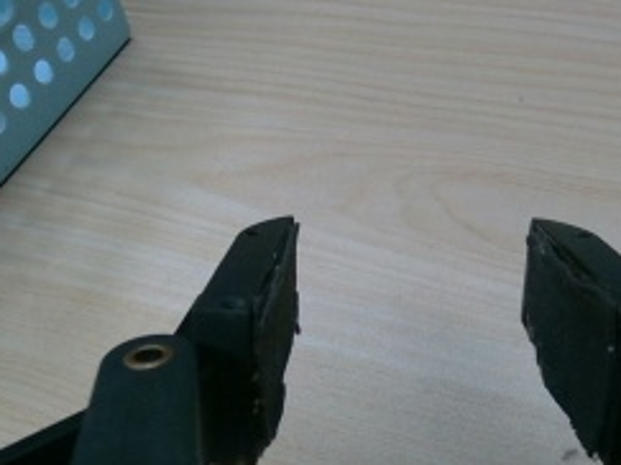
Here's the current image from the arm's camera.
Give the depth of the spot at pixel (264, 70) relative to the camera. around 25.0 centimetres
Give the depth of the spot at pixel (249, 49) relative to the camera. around 26.1 centimetres
Give the depth of the spot at pixel (139, 353) relative to the camera. around 7.1 centimetres
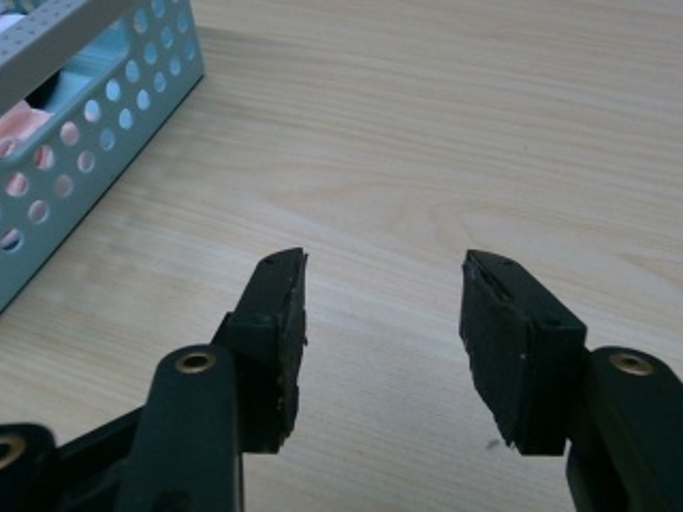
Give the depth of the spot at pixel (442, 146) relative to the camera. around 23.7 centimetres
Give the depth of the spot at pixel (361, 342) relative to the camera. around 17.5 centimetres
Give the depth of the spot at pixel (33, 173) relative to the camera. around 17.4 centimetres
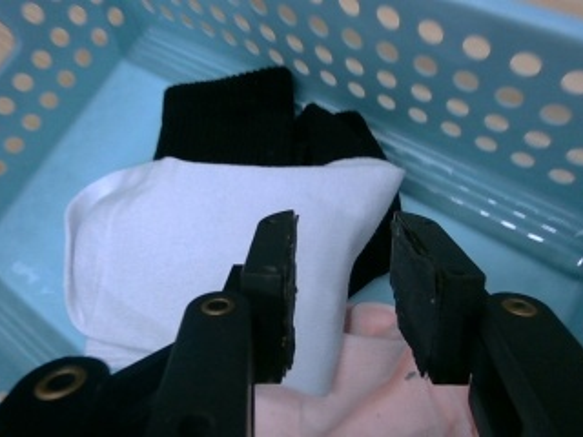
Give the depth of the spot at pixel (303, 71) relative to the camera. around 18.8 centimetres
Give the depth of the spot at pixel (166, 60) relative to the camera. around 23.4 centimetres
Give the depth of the spot at pixel (378, 101) relative to the camera. around 17.3 centimetres
